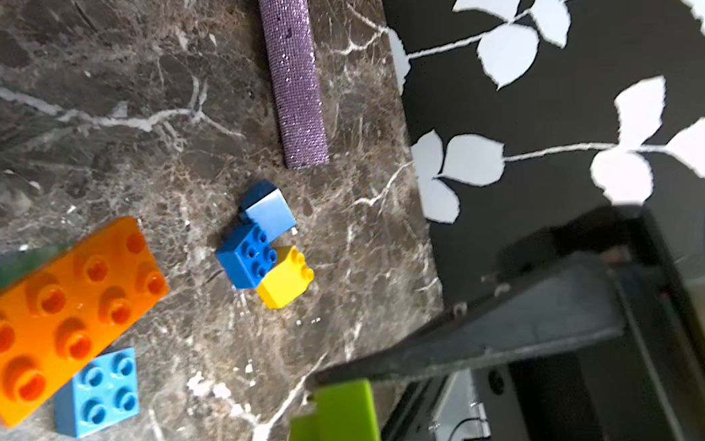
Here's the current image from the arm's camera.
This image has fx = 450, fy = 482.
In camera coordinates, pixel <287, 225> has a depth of 33.8 cm.
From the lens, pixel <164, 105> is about 28.5 cm away.
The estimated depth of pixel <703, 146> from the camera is 58.0 cm.
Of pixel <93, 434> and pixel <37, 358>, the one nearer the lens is pixel <37, 358>.
